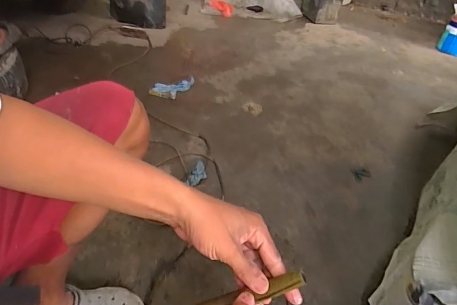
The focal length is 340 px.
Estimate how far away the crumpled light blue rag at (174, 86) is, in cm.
153.4
